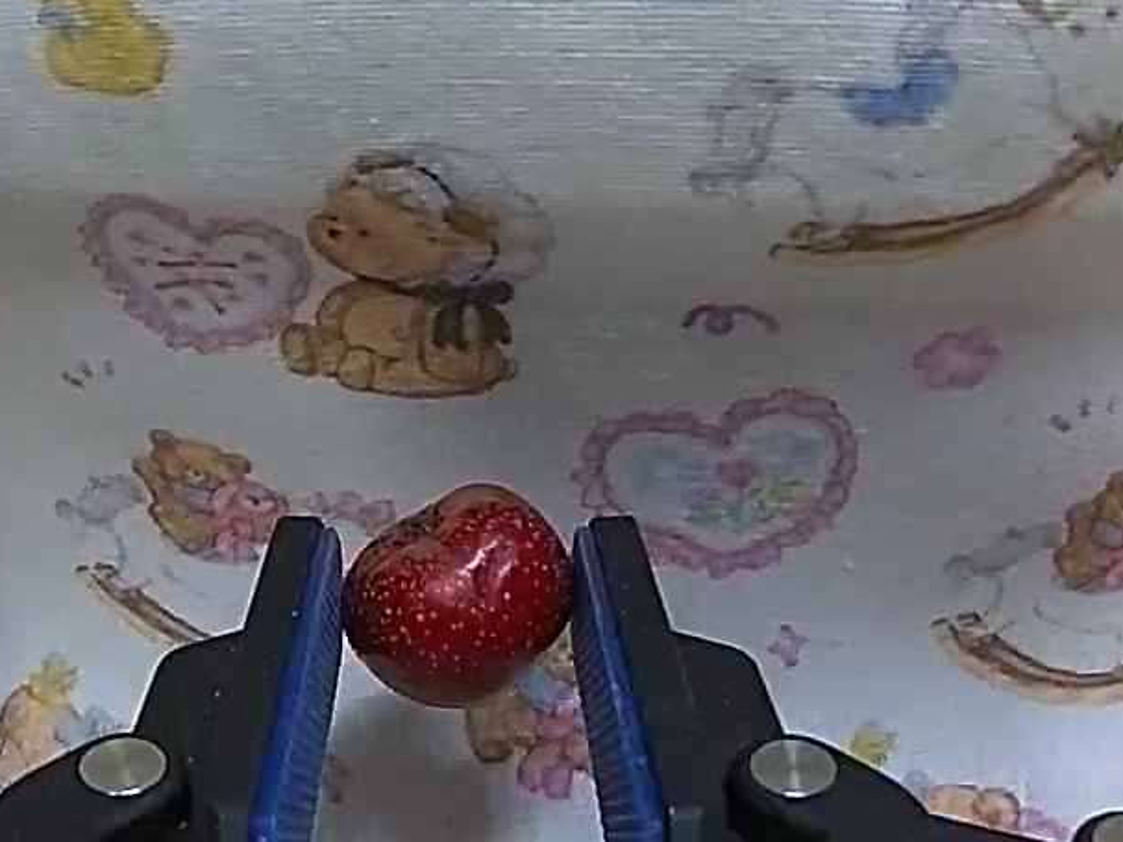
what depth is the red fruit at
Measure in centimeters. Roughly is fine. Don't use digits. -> eleven centimetres
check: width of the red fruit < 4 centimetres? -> yes
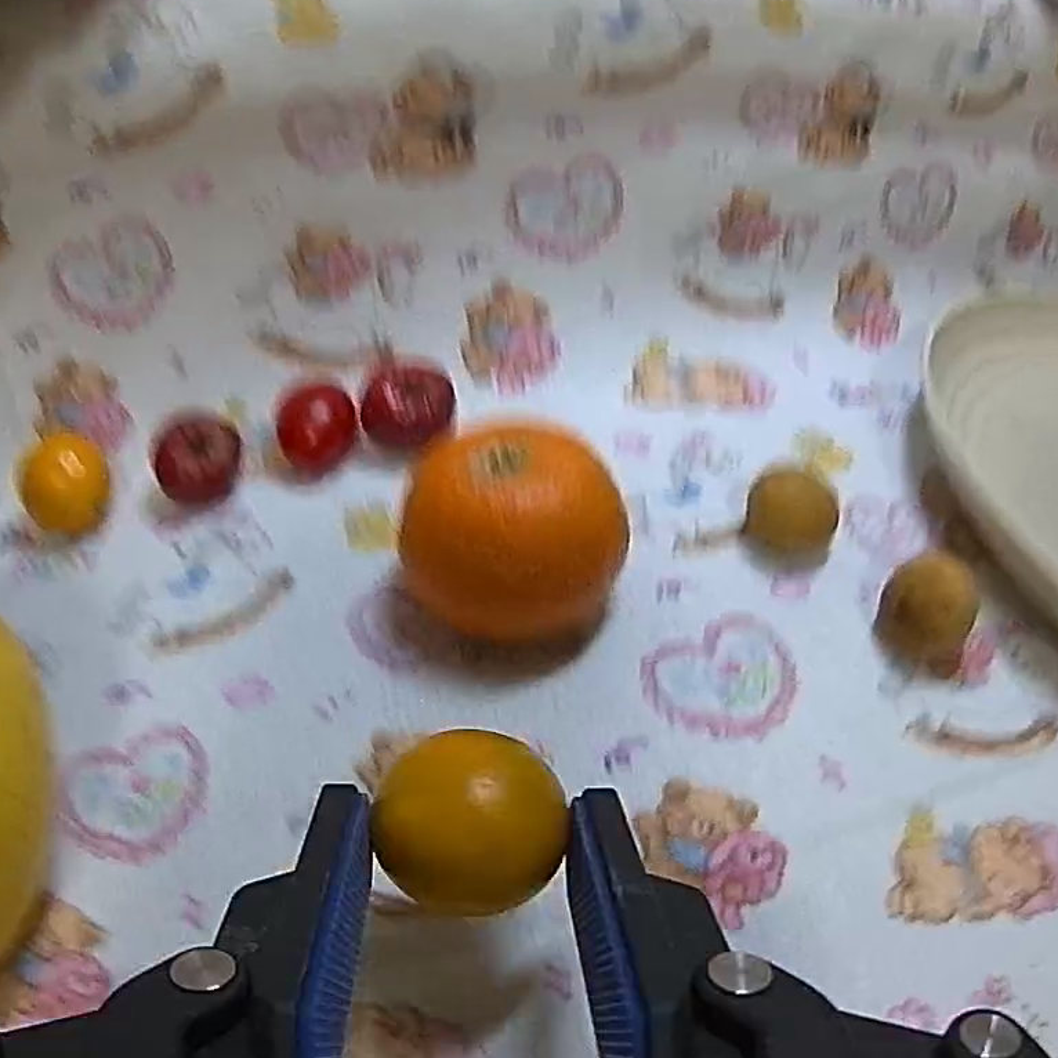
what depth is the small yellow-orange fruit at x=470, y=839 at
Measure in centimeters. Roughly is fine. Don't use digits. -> eleven centimetres
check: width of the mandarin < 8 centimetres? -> yes
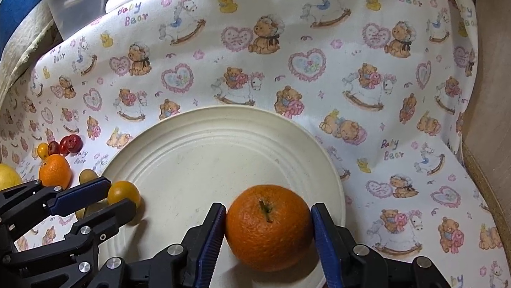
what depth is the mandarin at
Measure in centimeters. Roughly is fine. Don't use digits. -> ten centimetres
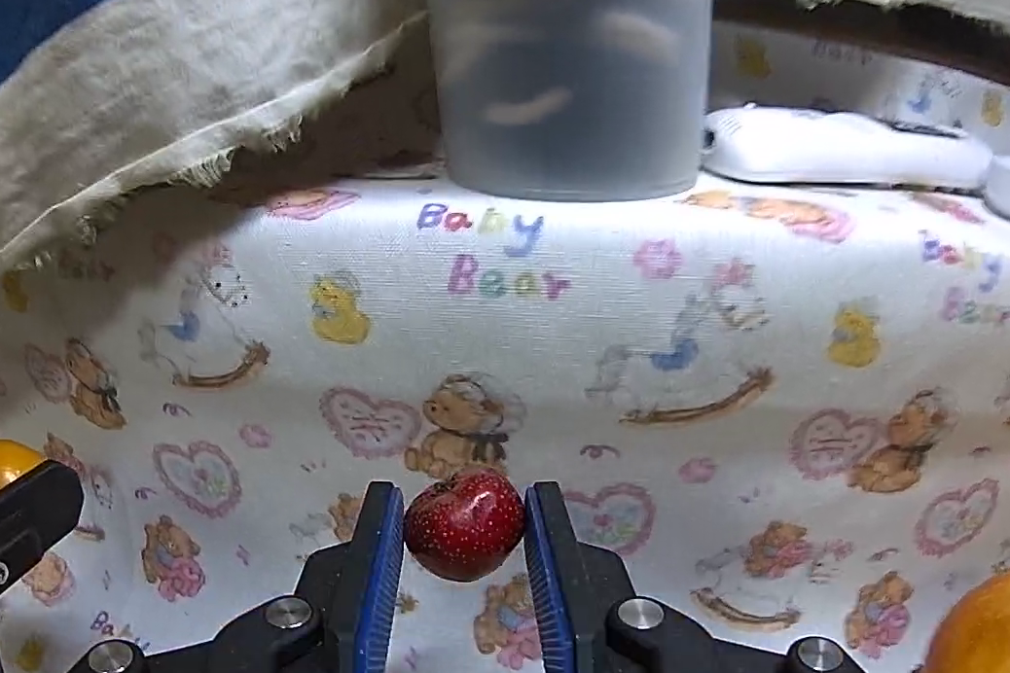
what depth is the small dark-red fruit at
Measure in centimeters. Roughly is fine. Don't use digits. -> eleven centimetres
